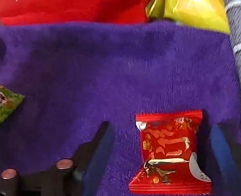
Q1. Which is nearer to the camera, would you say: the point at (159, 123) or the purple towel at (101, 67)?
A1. point at (159, 123)

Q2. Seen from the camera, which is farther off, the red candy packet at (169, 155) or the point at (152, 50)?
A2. point at (152, 50)

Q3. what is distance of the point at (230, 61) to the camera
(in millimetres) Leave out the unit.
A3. 137

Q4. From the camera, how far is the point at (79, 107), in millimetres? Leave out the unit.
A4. 197

